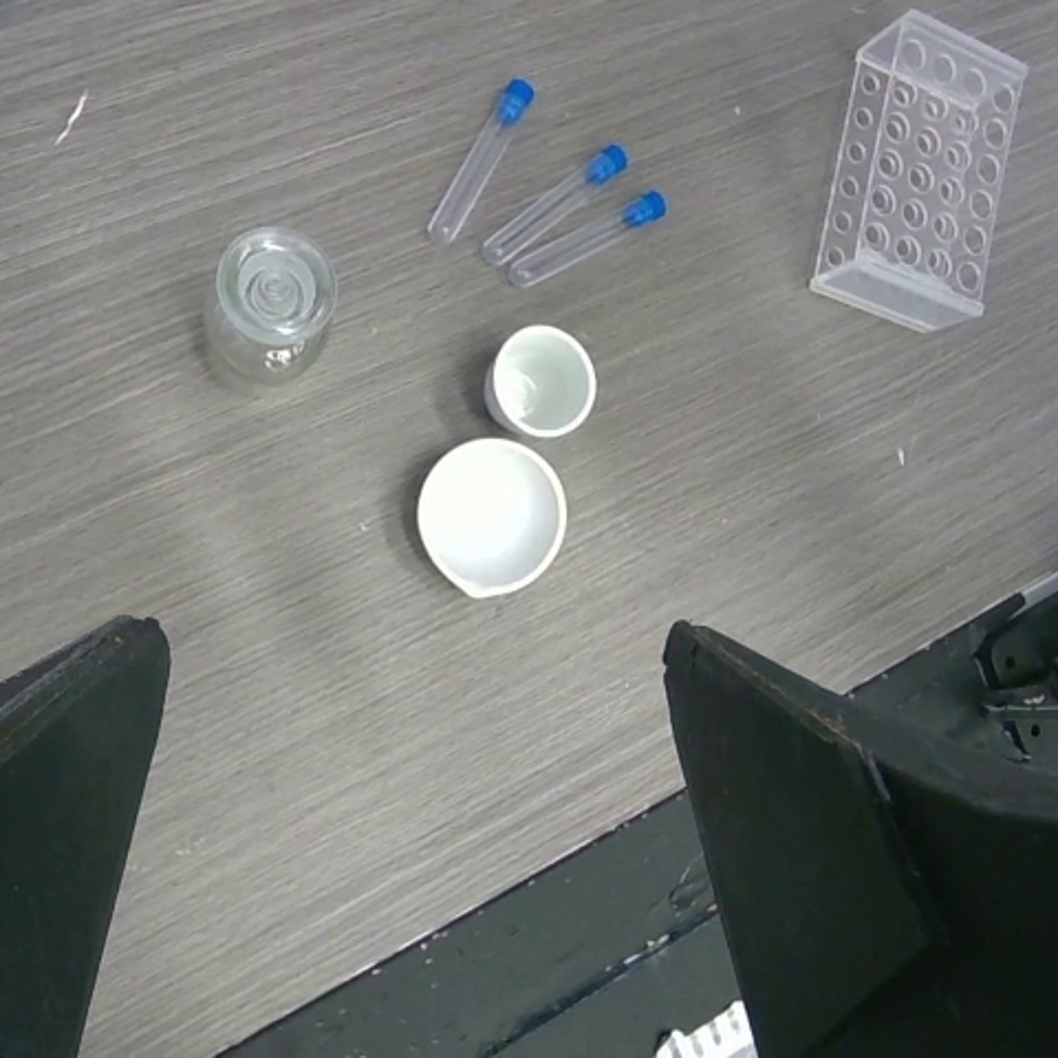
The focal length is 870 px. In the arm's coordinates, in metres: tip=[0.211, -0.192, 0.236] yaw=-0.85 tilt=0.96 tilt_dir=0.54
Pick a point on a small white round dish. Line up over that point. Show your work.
Small white round dish: pixel (492, 512)
Where the gripper would land: (286, 610)
Offset right in the picture ≈ 0.086 m
Offset up in the picture ≈ 0.042 m
Picture right, in the arm's axes = (cos(yaw), sin(yaw)) = (cos(-0.85), sin(-0.85)) = (0.660, -0.751)
Picture up, in the arm's axes = (-sin(yaw), cos(yaw)) = (0.751, 0.660)
Move = offset right · picture right + offset up · picture up = 0.086 · (0.660, -0.751) + 0.042 · (0.751, 0.660) = (0.088, -0.037) m
Goal = tip + move = (0.211, -0.192) + (0.088, -0.037) = (0.299, -0.229) m
Length of the move = √(0.088² + (-0.037)²) = 0.095 m
Lined up before the move (within 0.02 m)? 0.095 ≥ 0.02, so no
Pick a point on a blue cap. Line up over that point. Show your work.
Blue cap: pixel (611, 159)
Where the gripper would land: (286, 610)
Offset right in the picture ≈ 0.143 m
Offset up in the picture ≈ 0.205 m
Picture right, in the arm's axes = (cos(yaw), sin(yaw)) = (cos(-0.85), sin(-0.85)) = (0.660, -0.751)
Picture up, in the arm's axes = (-sin(yaw), cos(yaw)) = (0.751, 0.660)
Move = offset right · picture right + offset up · picture up = 0.143 · (0.660, -0.751) + 0.205 · (0.751, 0.660) = (0.248, 0.028) m
Goal = tip + move = (0.211, -0.192) + (0.248, 0.028) = (0.459, -0.164) m
Length of the move = √(0.248² + 0.028²) = 0.250 m
Lined up before the move (within 0.02 m)? 0.250 ≥ 0.02, so no
